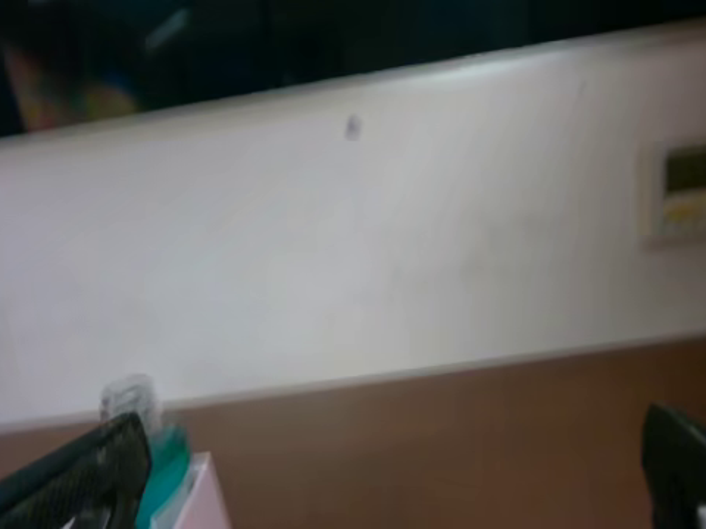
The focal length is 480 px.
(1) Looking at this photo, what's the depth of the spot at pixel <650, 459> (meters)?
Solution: Somewhere near 0.087 m.
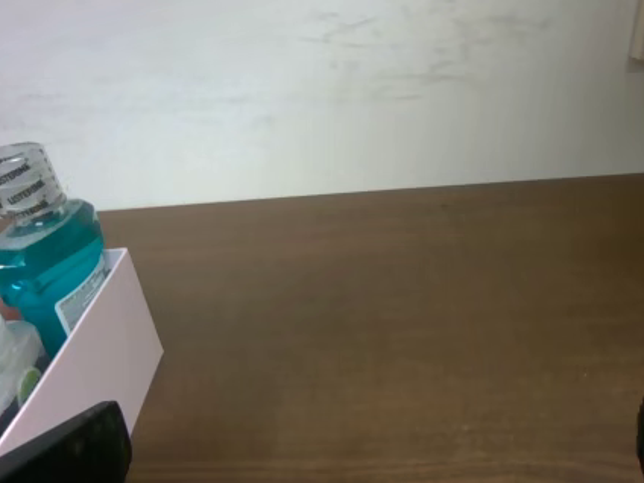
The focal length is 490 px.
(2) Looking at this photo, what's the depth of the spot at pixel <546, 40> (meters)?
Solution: Somewhere near 0.529 m.
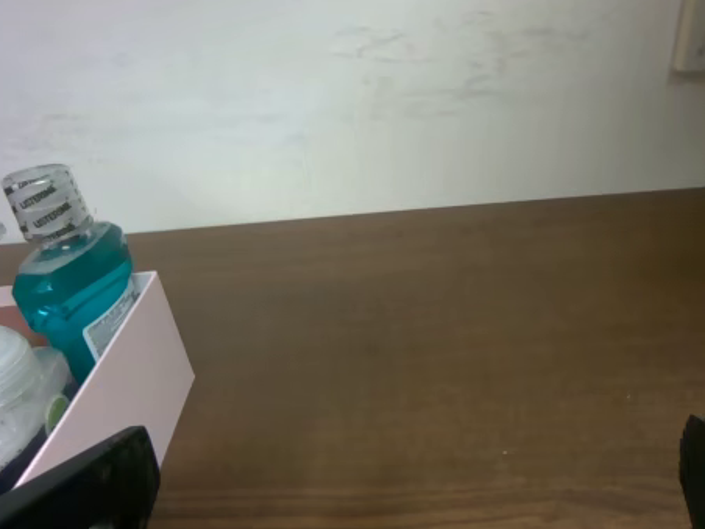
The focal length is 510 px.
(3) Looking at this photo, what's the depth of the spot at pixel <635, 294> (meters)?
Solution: Somewhere near 0.411 m.
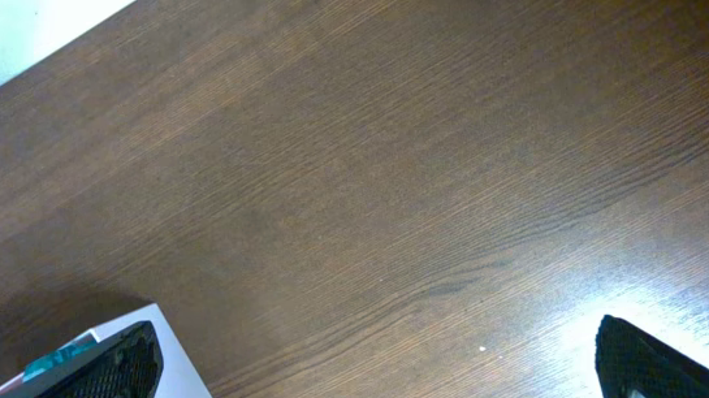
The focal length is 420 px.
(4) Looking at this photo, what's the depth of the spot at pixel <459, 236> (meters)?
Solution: Somewhere near 0.403 m.
